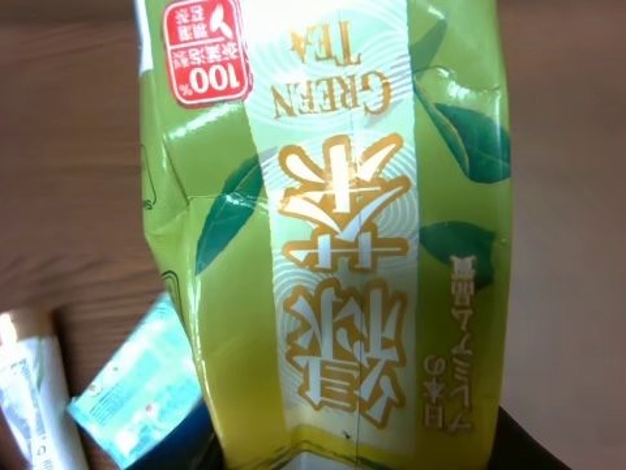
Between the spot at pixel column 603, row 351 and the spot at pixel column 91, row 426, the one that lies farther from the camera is the spot at pixel column 91, row 426.
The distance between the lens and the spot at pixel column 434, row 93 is 59 millimetres.
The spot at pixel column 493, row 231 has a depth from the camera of 59 millimetres.
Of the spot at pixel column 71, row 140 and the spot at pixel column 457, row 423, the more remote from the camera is the spot at pixel column 71, row 140.
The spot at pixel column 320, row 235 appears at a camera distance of 62 millimetres.
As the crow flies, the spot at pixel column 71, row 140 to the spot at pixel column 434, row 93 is 464 millimetres.
